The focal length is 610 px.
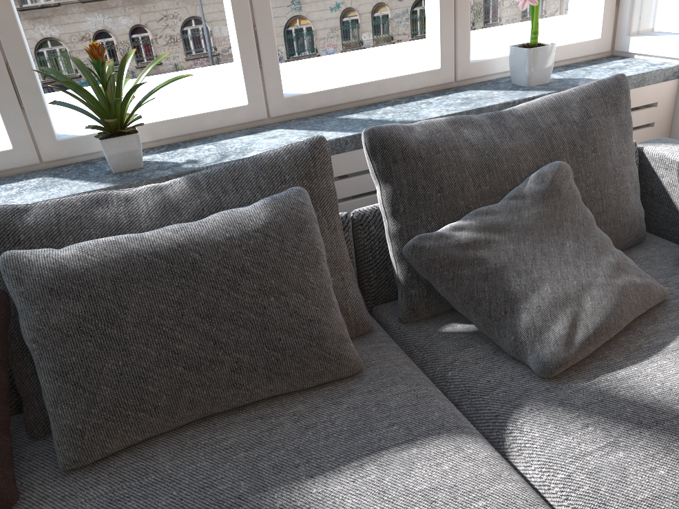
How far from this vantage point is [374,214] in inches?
64.1

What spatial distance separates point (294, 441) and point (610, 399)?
2.09 feet

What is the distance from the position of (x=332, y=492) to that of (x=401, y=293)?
63 cm

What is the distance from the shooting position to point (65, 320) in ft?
3.78

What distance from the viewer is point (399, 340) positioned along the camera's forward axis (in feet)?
5.10

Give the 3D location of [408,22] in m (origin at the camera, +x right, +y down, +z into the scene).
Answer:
(5.23, -17.69, 48.08)

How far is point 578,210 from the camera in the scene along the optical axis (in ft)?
5.04

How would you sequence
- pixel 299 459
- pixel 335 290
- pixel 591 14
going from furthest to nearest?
1. pixel 591 14
2. pixel 335 290
3. pixel 299 459

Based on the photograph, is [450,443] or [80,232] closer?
[450,443]

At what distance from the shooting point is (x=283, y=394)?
1.32 metres

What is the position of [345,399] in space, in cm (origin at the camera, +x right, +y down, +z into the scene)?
(1, 31, 128)

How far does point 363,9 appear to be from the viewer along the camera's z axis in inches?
1900

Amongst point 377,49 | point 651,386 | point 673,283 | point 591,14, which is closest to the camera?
point 651,386

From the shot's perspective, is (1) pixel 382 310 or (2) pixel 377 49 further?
(2) pixel 377 49

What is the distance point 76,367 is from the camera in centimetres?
115

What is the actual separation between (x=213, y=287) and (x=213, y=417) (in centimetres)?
28

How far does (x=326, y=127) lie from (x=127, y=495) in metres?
1.20

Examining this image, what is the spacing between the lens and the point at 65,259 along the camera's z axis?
119cm

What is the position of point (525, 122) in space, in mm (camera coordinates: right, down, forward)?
(491, -347, 1647)

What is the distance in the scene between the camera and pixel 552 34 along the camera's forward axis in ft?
139

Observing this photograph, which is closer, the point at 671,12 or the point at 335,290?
the point at 335,290

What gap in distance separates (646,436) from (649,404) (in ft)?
0.29

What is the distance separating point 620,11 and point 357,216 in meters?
1.46
